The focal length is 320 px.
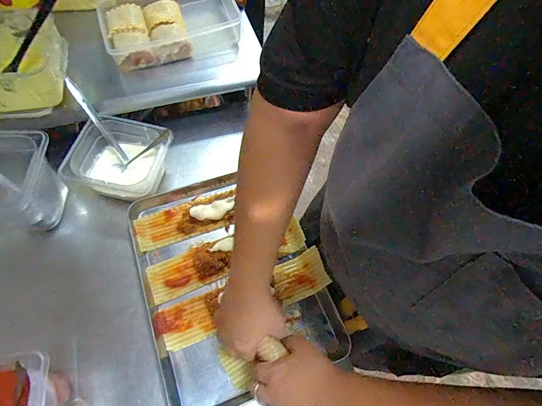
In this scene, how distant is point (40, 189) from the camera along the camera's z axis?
21.65 inches

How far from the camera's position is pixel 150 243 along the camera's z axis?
23.53 inches

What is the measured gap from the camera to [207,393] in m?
0.497

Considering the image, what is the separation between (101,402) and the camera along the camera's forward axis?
0.473 metres

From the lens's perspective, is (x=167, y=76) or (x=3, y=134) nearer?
(x=3, y=134)

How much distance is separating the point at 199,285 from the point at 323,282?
0.224 meters

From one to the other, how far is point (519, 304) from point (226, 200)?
49.0cm

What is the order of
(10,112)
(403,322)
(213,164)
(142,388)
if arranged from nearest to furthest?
(403,322) < (142,388) < (10,112) < (213,164)

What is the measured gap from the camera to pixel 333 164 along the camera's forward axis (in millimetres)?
354

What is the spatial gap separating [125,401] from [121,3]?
2.558ft

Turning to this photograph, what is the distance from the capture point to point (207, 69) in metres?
0.693

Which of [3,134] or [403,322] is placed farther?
[3,134]

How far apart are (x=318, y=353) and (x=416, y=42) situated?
395mm

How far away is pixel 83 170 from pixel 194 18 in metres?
0.444

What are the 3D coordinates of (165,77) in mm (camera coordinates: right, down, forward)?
(-224, -265, 653)

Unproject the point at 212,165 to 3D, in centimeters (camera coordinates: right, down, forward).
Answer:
(-14.3, -9.0, 74.9)

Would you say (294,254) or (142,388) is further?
(294,254)

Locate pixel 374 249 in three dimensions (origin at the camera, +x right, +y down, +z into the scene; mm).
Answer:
(99, 45, 312)

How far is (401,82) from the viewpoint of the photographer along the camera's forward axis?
23.3 centimetres

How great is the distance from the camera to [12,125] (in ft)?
1.910

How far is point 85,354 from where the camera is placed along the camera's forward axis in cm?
49.6

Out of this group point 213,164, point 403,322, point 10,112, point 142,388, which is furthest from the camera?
point 213,164

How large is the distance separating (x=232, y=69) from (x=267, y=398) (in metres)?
0.660
